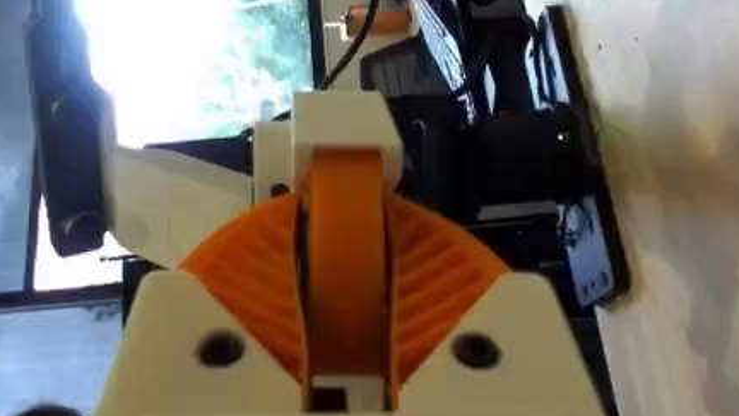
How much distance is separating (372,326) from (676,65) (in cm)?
22.5

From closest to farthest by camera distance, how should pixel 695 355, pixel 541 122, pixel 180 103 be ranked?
pixel 695 355 < pixel 541 122 < pixel 180 103

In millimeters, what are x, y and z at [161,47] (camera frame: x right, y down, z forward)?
(-730, -565, 2132)

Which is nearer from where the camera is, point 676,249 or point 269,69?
point 676,249

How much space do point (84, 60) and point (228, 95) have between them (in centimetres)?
188.7

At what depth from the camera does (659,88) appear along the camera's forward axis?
307 millimetres

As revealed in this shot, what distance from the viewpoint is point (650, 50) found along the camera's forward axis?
0.310 metres

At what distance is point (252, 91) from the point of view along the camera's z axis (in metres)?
2.105

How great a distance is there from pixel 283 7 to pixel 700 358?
206.0 centimetres

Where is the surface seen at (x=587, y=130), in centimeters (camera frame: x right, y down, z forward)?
(13.2, -4.7, 38.8)

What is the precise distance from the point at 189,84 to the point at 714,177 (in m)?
2.037

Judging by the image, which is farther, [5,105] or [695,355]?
[5,105]

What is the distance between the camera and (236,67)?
2.119 metres

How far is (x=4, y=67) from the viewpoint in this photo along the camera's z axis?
196.9cm

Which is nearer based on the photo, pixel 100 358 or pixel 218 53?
pixel 100 358

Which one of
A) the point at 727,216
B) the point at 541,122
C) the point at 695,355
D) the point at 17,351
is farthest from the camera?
the point at 17,351

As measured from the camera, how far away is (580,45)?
1.295ft

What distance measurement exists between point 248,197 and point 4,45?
2.136m

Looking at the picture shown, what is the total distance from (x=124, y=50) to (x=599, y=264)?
209.2 cm

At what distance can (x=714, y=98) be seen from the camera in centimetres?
26.3

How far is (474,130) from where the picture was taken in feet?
1.302

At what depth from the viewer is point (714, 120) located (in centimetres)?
26.5

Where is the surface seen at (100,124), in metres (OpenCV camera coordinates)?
(-0.129, -0.040, 0.291)
